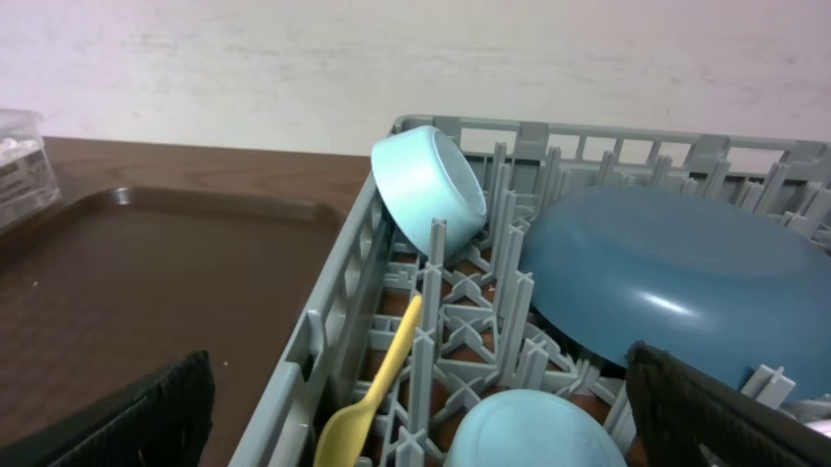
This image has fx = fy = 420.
**Question:** what's the forward distance to the brown serving tray near (153, 274) from the fingertips along the gripper's pointing direction
**Answer:** About 24.9 centimeters, forward only.

**Question:** How far in the gripper's pointing direction does the dark blue plate near (670, 271) lie beyond the fingertips?
**Answer:** Roughly 13.1 centimeters ahead of the tips.

**Question:** Which vertical way does the arm shift, in its camera's picture, to aim straight at the light blue cup near (526, 430)?
**Answer:** Camera frame says down.

**Question:** need to line the fingers up with the brown serving tray near (153, 274), which way, left or right?
**Answer:** I'd say left.

**Question:** Checking alignment with the light blue cup near (526, 430): does the arm go left or right?
**Answer:** Right, no doubt.

**Question:** Ignoring left-right and up-down, how far ahead of the fingers along the approach axis is the light blue cup near (526, 430)?
**Answer:** Roughly 3.0 centimeters.

**Question:** side-to-side offset of the dark blue plate near (670, 271) from fingertips
**Answer:** Estimate: 14.3 centimeters right.

